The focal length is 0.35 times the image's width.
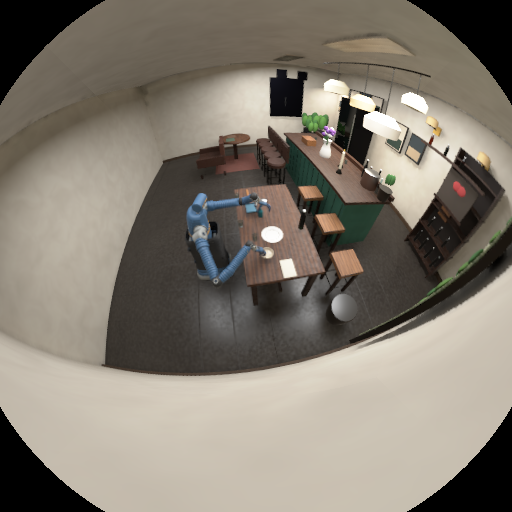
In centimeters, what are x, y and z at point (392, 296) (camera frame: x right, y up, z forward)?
(233.3, -69.2, 238.7)

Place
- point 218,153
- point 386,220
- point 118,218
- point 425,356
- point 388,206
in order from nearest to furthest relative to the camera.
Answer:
point 425,356
point 118,218
point 386,220
point 388,206
point 218,153

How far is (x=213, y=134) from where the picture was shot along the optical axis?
5.131 meters

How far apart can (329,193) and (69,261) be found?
13.783ft

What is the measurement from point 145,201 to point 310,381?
17.121 ft

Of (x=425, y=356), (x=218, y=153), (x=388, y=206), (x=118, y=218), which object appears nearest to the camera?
(x=425, y=356)

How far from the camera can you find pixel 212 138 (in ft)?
17.226

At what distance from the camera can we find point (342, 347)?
196.6 centimetres

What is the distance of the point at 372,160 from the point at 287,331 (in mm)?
5141

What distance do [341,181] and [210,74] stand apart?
17.100 ft

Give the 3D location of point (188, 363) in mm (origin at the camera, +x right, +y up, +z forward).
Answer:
(-908, -1446, 1992)

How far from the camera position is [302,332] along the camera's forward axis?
2.217 metres

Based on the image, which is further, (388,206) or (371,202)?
(388,206)

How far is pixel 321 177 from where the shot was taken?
2.753 m

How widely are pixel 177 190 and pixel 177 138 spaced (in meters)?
2.571

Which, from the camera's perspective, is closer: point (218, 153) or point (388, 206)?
point (388, 206)

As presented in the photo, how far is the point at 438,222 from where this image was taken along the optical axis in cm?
219.9

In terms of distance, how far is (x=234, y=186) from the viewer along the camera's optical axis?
415.5 cm

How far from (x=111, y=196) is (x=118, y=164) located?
87.1 cm

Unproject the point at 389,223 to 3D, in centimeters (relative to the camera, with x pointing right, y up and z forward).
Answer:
(315.0, 76.7, 336.3)

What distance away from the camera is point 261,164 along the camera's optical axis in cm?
448.7

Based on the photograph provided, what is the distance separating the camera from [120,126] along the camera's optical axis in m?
2.621
